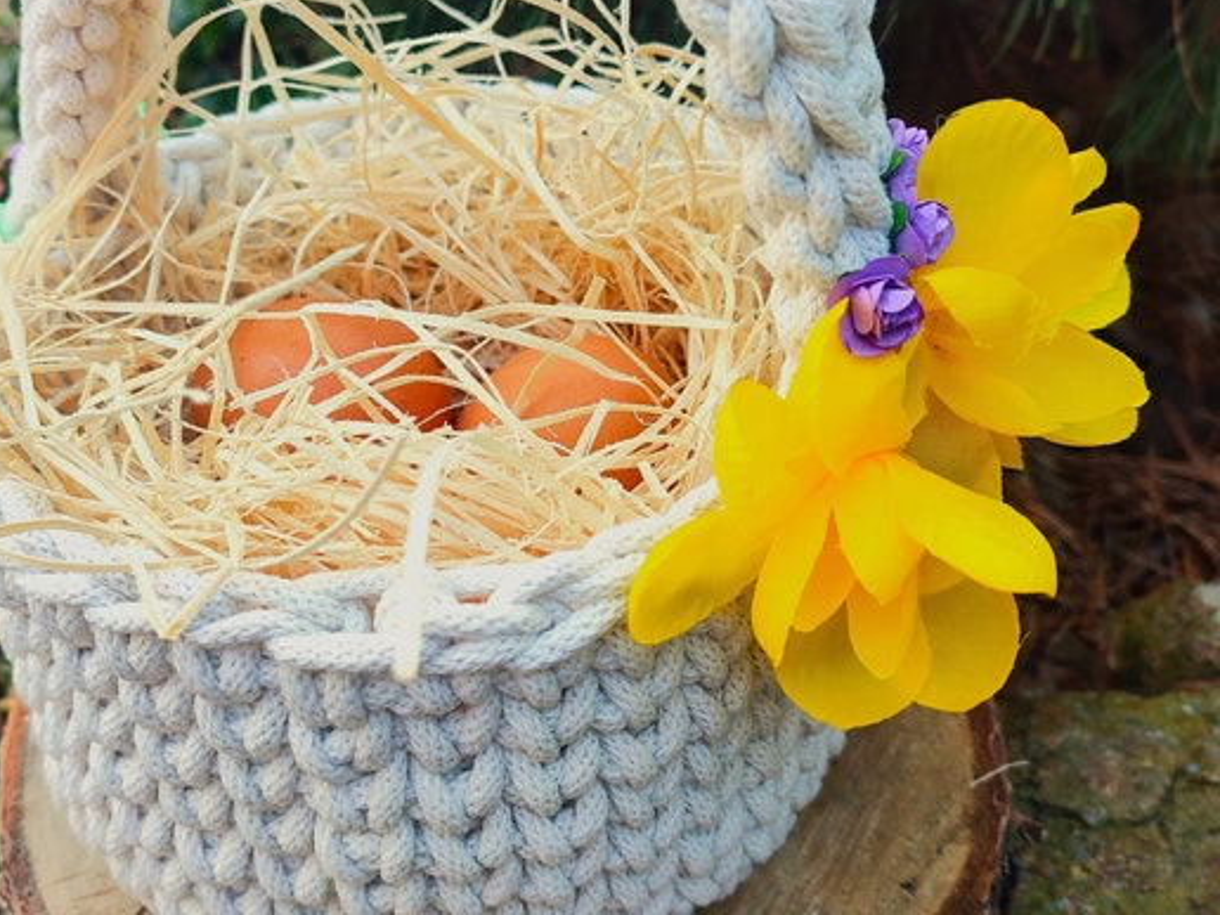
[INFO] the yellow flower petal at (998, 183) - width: 0.04 m.
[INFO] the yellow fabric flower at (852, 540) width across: 0.07 m.
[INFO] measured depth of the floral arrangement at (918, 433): 0.50 m.
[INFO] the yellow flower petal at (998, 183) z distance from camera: 0.50 m.
